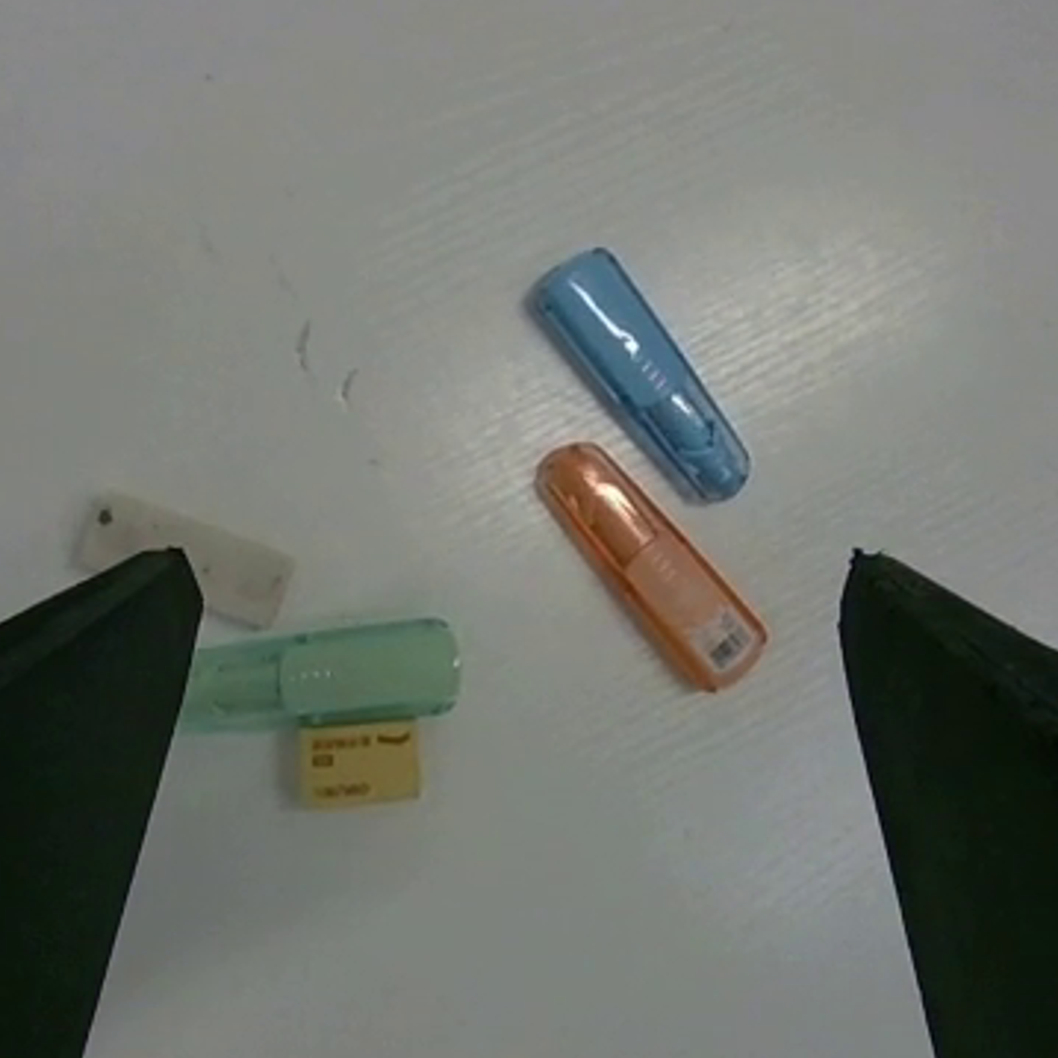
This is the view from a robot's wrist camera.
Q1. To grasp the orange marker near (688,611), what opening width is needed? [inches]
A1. 0.9 inches

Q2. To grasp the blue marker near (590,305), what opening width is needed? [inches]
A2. 1.0 inches

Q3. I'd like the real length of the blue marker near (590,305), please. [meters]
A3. 0.084 meters

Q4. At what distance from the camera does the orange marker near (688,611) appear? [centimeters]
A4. 33.7 centimeters

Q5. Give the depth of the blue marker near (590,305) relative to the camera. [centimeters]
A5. 33.5 centimeters

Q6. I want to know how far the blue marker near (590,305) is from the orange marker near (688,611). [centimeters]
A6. 9.3 centimeters

